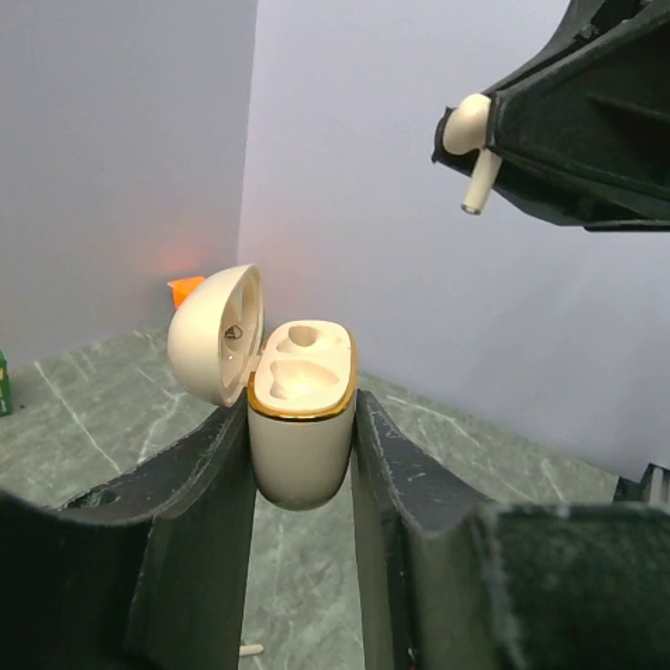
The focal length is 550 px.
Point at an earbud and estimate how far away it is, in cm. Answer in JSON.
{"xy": [468, 121], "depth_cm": 14.9}
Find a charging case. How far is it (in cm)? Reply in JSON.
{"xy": [299, 375], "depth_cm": 12.4}
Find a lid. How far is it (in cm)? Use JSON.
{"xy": [217, 324], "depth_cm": 10.8}
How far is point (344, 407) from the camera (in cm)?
11.0
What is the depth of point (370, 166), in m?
0.801
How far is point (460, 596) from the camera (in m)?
0.042
